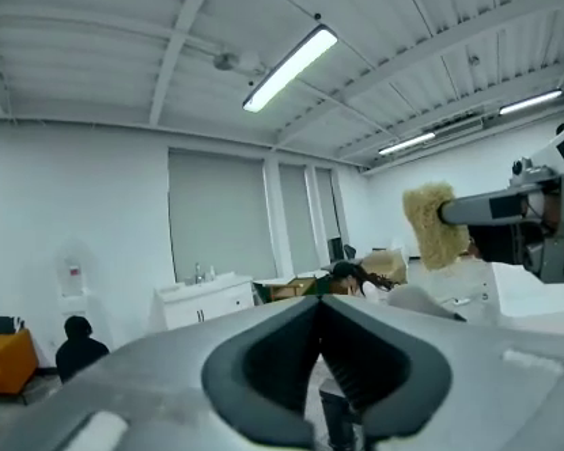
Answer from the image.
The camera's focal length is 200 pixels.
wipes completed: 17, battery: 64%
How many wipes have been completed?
17 wipes
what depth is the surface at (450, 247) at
About 0.6 feet.
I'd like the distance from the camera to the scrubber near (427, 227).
About 0.6 feet.
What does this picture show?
A wide view of a white-walled room with a dark gripper over a grey surface in front, a robot arm holding something tan and fuzzy on the right, and people in the background.
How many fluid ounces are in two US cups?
There are 16 US fluid ounces in two US cups.
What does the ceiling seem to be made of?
Corrugated metal, painted white
